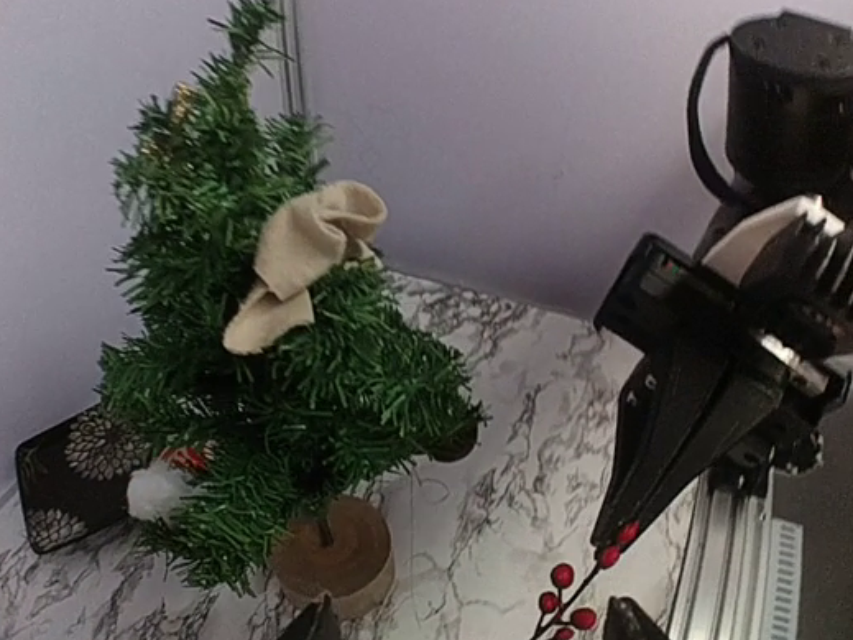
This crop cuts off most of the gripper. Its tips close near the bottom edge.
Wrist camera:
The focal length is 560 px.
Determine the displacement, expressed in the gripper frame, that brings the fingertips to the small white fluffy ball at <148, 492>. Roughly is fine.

left by 20 cm; down by 12 cm; forward by 17 cm

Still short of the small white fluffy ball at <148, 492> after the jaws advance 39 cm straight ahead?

no

